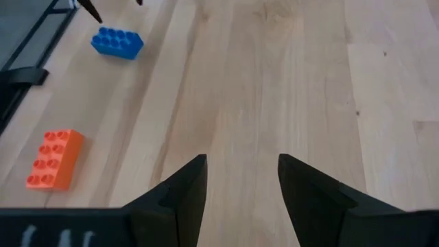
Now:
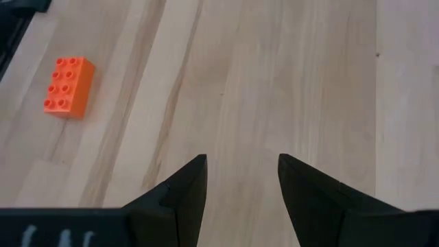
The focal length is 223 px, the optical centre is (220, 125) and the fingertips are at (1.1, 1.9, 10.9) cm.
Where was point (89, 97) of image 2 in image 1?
[75, 168]
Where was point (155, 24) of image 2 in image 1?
[142, 92]
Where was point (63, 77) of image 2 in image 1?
[49, 151]
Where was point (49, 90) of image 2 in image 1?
[33, 166]
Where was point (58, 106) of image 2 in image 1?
[41, 182]
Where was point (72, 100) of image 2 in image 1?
[57, 173]
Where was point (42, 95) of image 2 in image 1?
[26, 170]
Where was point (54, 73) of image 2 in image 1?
[41, 147]
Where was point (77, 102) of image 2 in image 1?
[62, 175]
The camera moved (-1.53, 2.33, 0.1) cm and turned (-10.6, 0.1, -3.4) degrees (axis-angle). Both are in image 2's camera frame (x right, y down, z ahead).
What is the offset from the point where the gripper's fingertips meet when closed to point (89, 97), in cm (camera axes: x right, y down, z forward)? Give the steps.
In image 1: (75, 168)
Lens distortion: small
With the camera's turn undone = (75, 168) rotated by (10.6, -0.1, 3.4) degrees = (76, 118)
Disparity in y = 118 − 97 = 21 px
Pixels from centre = 118 − 125 = -7 px
Depth = (focal length × move down − pixels from centre × move ahead) ÷ disparity = (223 × 2.33 − (-7) × 0.1) ÷ 21 = (519.59 − (-0.7)) ÷ 21 = 520.29 ÷ 21 = 24.8 cm
Right of the camera = (x − centre x) × depth ÷ focal length = (89 − 220) × 24.8 ÷ 223 = -14.6 cm
Down from the camera = (y − centre y) × depth ÷ focal length = (97 − 125) × 24.8 ÷ 223 = -3.1 cm
Offset = (right, down, depth) − fingertips = (-14.6, -3.1, 24.8) − (1.1, 1.9, 10.9) = (-15.7, -5.0, 13.9) cm
If I closed now, would that point be between the fingertips? no
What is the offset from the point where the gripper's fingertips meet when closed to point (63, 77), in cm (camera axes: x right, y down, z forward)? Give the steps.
In image 1: (49, 151)
Lens distortion: small
With the camera's turn undone = (49, 151) rotated by (10.6, -0.1, 3.4) degrees = (48, 99)
Disparity in y = 99 − 77 = 22 px
Pixels from centre = 99 − 125 = -26 px
Depth = (focal length × move down − pixels from centre × move ahead) ÷ disparity = (223 × 2.33 − (-26) × 0.1) ÷ 22 = (519.59 − (-2.6)) ÷ 22 = 522.19 ÷ 22 = 23.7 cm
Right of the camera ≈ -16.9 cm
Down from the camera ≈ -5.1 cm
Offset = (right, down, depth) − fingertips = (-16.9, -5.1, 23.7) − (1.1, 1.9, 10.9) = (-18.0, -7.0, 12.8) cm
If I closed now, would that point be between the fingertips? no
